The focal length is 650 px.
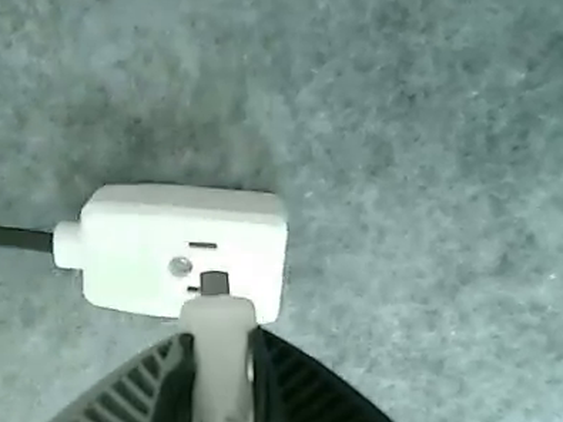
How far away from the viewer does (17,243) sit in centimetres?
14.9

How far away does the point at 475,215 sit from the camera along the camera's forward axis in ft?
0.537

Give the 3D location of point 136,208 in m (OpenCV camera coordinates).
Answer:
(-0.032, 0.000, 0.141)

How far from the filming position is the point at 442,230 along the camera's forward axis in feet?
0.540

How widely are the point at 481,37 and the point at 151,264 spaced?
0.293 feet

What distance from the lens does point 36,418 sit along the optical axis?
167 mm

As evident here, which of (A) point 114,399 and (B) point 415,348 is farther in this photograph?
(B) point 415,348

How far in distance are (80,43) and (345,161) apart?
0.208ft

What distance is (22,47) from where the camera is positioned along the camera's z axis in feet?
0.437

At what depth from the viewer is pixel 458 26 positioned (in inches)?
5.75

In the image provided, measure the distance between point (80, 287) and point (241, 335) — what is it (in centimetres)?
4.9

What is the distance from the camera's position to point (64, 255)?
0.145 metres

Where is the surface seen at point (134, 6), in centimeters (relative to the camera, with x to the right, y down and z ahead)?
(-3.0, -4.1, 13.3)

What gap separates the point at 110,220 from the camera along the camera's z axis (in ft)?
0.463

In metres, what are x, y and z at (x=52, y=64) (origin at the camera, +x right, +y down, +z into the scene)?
(-0.047, -0.030, 0.135)

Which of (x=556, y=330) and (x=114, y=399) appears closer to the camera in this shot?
(x=114, y=399)

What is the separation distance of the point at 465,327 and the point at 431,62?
0.237ft

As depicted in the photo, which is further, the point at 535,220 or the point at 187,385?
the point at 535,220

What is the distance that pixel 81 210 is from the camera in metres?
0.143

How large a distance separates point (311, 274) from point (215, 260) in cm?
2.9
